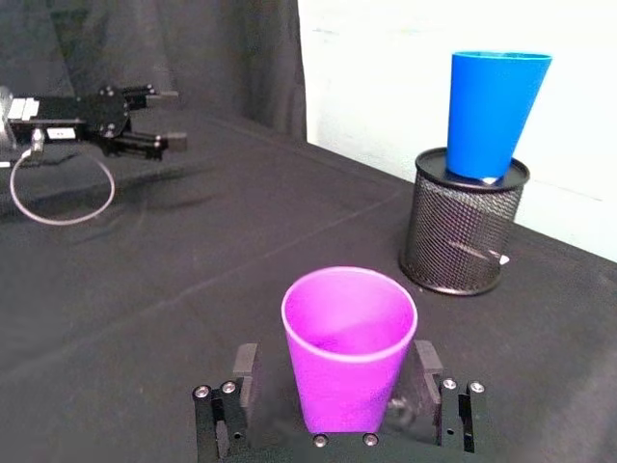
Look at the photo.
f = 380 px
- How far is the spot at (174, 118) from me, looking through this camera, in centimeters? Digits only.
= 77.5
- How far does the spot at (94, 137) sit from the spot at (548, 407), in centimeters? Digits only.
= 40.9
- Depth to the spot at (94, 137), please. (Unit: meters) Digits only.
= 0.348
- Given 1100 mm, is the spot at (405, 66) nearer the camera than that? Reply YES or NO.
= YES
